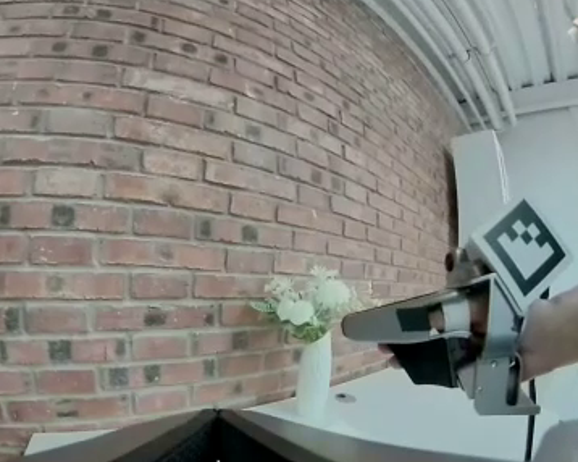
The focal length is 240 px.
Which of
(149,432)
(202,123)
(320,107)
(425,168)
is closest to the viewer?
(149,432)

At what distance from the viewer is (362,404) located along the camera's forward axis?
550 millimetres

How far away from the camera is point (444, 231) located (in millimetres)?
1373

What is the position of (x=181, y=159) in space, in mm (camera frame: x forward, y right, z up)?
(453, -200, 149)

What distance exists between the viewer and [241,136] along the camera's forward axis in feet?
1.806

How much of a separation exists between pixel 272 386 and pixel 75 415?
45.4cm

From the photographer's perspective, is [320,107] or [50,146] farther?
[320,107]

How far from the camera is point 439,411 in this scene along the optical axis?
533 millimetres

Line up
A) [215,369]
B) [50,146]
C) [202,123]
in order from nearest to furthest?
[50,146]
[215,369]
[202,123]

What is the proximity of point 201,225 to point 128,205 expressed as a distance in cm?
14.2

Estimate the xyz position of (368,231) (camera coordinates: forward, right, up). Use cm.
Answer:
(82.8, 26.2, 0.3)

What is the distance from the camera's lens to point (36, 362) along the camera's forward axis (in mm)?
223

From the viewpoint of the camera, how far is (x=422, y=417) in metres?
0.495

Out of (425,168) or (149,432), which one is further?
(425,168)

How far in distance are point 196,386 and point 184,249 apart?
11.38 inches

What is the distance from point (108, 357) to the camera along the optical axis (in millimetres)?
308

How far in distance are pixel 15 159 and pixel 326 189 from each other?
2.320ft

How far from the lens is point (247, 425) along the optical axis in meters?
0.076

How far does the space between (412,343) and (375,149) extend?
840 millimetres

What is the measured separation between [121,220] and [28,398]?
1.228ft

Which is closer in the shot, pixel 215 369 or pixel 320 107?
pixel 215 369

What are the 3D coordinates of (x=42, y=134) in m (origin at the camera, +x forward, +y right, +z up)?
(0.293, -0.400, 0.202)

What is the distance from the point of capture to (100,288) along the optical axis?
1.062 ft
